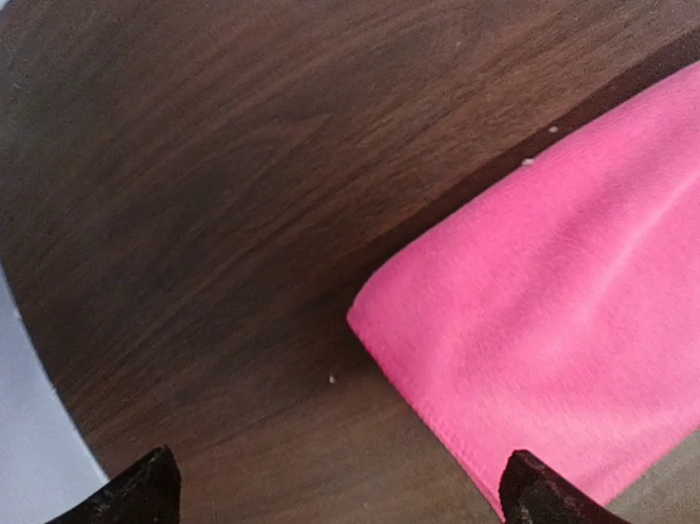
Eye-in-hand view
Question: What about the magenta towel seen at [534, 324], within 22 centimetres of the jaw tips?
(A) Yes
(B) No
Answer: (A)

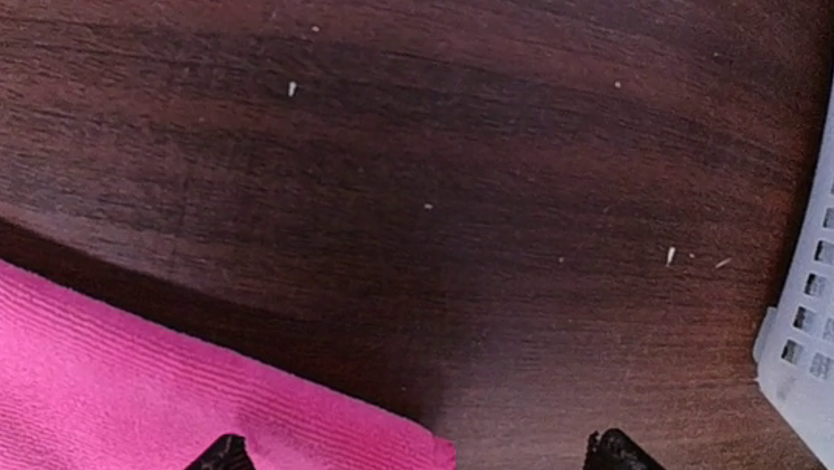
Question: What about the magenta towel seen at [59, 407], within 3 centimetres of the jaw tips?
(A) No
(B) Yes
Answer: (A)

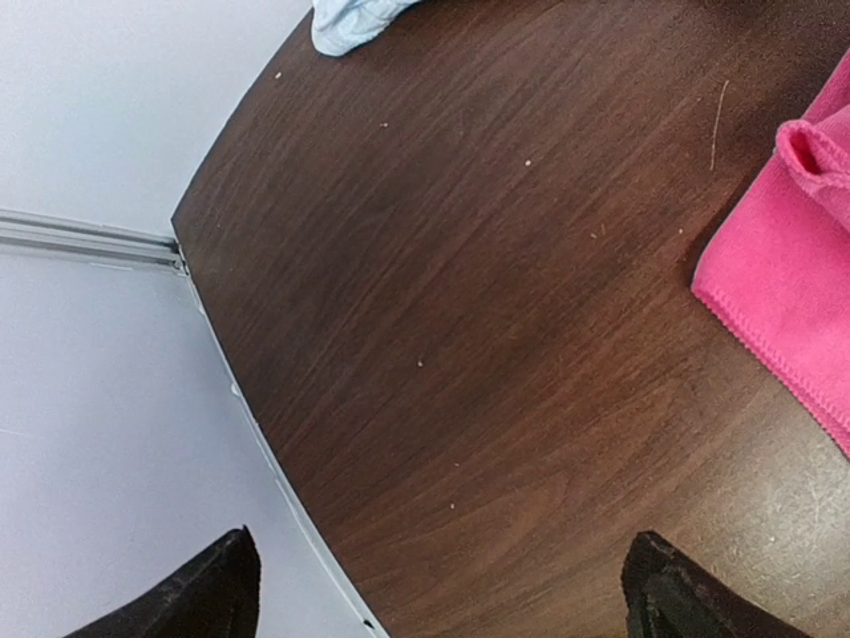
Question: What about the pale blue towel seen at [347, 25], within 21 centimetres of the jaw tips?
(A) Yes
(B) No
Answer: (B)

